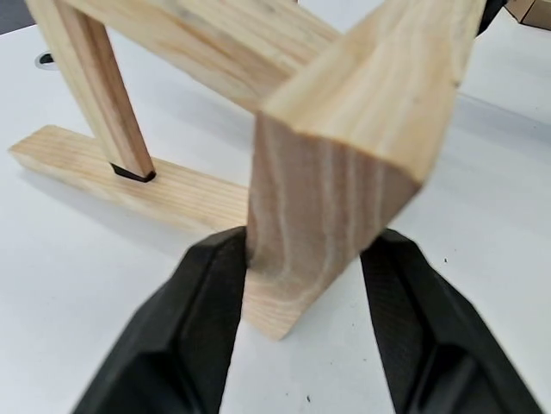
Based on this photo, what's the distance between the surface at <274, 248> and the surface at <235, 266>? roughly 1.3cm
Can you tell if the surface at <465, 306> is more than 8cm away from the camera? Return a boolean. false
What's the distance from my viewpoint to the surface at <245, 17>? roughly 7.8cm
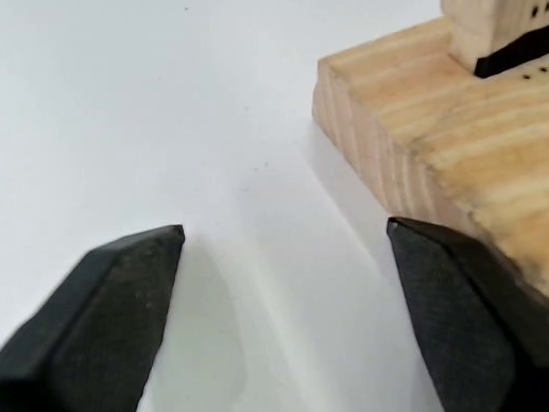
Based on this photo, what's the distance between the surface at <503, 291> and the surface at <329, 183>? roughly 6.8cm
Can you tell if the surface at <230, 341> is more than 20cm away from the camera? Return a boolean. false
What's the distance from my viewpoint to the surface at <313, 225>? roughly 10.8cm
